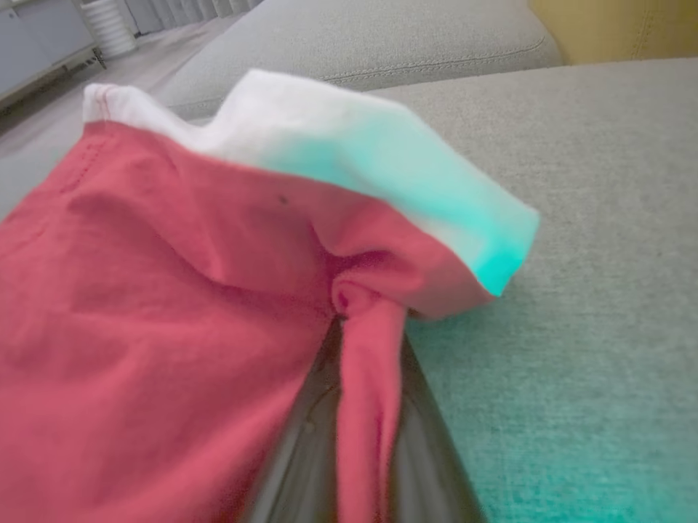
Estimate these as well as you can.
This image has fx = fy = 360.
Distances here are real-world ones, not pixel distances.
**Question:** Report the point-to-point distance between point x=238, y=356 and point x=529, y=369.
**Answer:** 70 millimetres

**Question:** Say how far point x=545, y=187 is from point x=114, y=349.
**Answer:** 143 millimetres

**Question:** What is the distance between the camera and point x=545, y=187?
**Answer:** 133 millimetres

